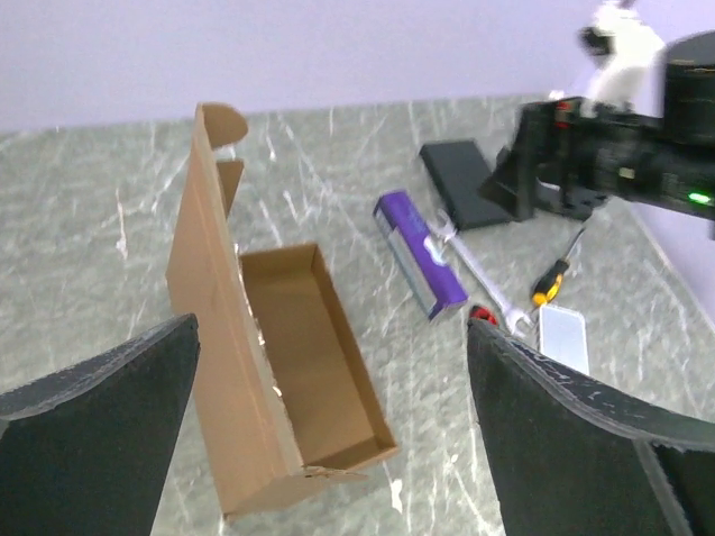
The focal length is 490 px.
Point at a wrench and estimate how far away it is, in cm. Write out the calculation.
Pixel: (512, 314)
Edges: (439, 225), (517, 322)
Size in the image = sqrt((517 - 439)^2 + (322 - 225)^2) = 124 px
Physical size ≈ 18.0 cm
Distance from the camera = focal length * physical size / size in the image = 490 * 18.0 / 124 = 71.1 cm
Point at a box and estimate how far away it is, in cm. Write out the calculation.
Pixel: (440, 293)
Edges: (383, 196), (451, 313)
Size in the image = sqrt((451 - 383)^2 + (313 - 196)^2) = 135 px
Physical size ≈ 18.7 cm
Distance from the camera = focal length * physical size / size in the image = 490 * 18.7 / 135 = 67.9 cm
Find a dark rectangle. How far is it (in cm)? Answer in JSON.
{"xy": [452, 159], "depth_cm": 78.5}
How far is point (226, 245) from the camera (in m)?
0.32
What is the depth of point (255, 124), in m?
0.75
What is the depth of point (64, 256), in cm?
57.6
